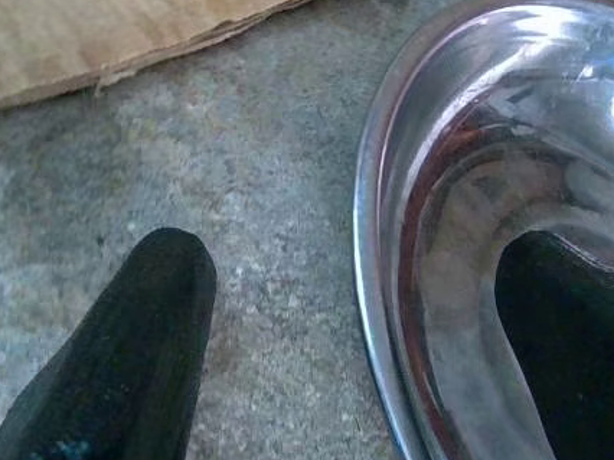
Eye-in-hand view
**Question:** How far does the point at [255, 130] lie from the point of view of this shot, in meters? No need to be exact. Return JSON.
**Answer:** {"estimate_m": 0.13}

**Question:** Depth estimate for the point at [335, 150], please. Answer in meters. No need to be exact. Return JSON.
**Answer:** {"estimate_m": 0.13}

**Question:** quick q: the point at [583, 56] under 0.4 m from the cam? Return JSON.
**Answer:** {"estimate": true}

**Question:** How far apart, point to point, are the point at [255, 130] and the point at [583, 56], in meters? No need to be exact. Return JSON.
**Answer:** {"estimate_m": 0.10}

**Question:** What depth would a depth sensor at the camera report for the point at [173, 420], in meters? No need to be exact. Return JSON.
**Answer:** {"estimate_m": 0.08}

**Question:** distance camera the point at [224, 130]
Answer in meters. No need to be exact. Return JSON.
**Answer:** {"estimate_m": 0.12}

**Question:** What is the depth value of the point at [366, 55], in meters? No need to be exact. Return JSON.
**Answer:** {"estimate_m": 0.15}

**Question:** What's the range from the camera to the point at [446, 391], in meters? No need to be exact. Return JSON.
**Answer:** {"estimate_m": 0.13}

